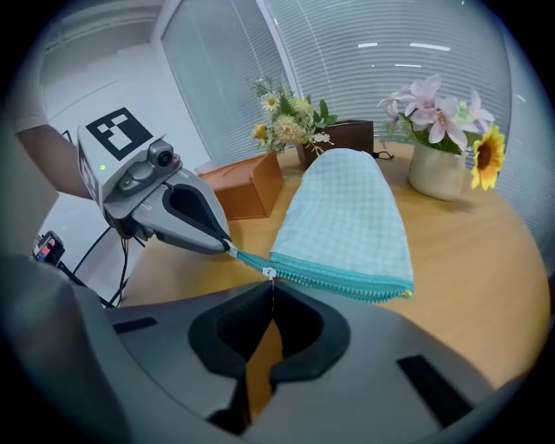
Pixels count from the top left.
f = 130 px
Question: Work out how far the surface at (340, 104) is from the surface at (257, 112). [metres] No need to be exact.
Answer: 0.52 m

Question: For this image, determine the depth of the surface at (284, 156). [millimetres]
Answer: 534 mm

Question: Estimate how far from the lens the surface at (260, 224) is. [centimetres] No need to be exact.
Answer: 22 cm

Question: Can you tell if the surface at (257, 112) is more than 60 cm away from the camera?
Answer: yes

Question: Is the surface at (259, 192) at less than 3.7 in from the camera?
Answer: no

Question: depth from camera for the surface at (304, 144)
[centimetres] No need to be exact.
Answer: 28 cm

